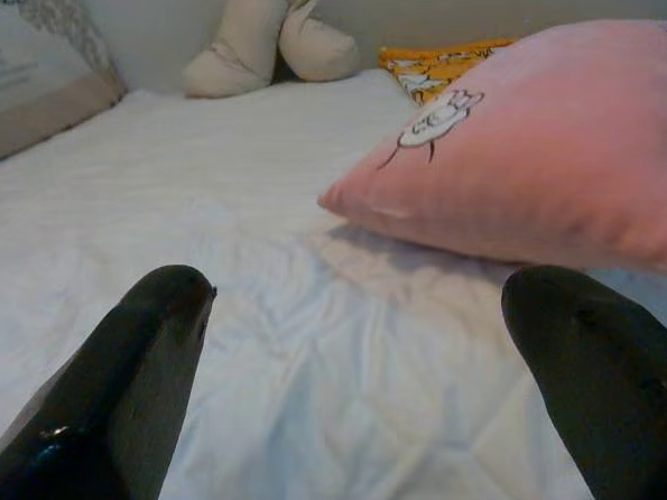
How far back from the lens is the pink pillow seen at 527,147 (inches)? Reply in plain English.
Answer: 11.7 inches or so.
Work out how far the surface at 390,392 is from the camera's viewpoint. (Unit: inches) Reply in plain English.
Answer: It's roughly 11.1 inches from the lens.
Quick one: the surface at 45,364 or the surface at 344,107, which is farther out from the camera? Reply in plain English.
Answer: It's the surface at 344,107.
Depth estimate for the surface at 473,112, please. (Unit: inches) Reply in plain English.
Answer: 13.4 inches or so.
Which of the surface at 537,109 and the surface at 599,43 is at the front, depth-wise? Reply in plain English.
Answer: The nearer one is the surface at 537,109.
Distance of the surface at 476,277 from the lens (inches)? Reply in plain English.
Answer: The depth is 14.0 inches.
